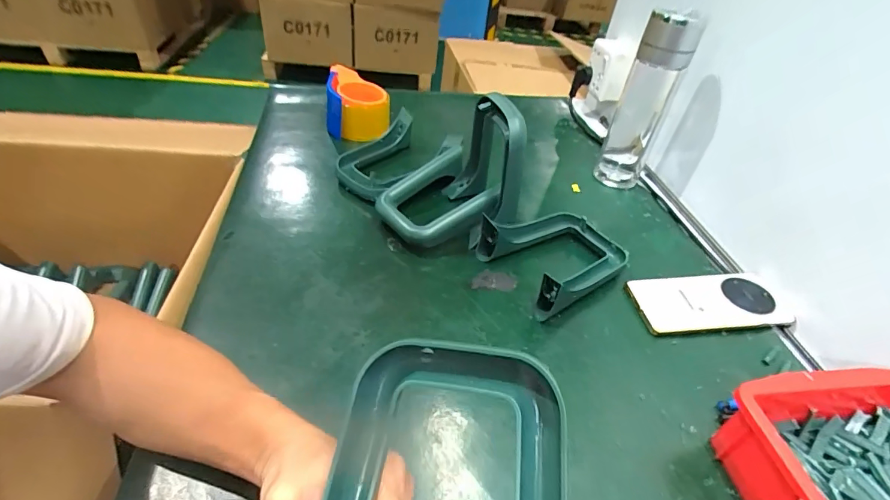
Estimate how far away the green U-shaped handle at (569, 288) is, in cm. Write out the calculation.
Opposite edges: (484, 214), (573, 303)
True size ≈ 14.6 cm
Size in the image = √((573 - 484)² + (303 - 214)²) = 126 px
Focal length ≈ 430 px
Depth = focal length · true size / size in the image = 430 · 14.6 / 126 = 49.8 cm
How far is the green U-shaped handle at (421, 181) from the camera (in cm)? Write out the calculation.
Opposite edges: (410, 244), (499, 185)
True size ≈ 13.6 cm
Size in the image = √((499 - 410)² + (244 - 185)²) = 107 px
Depth = focal length · true size / size in the image = 430 · 13.6 / 107 = 54.7 cm
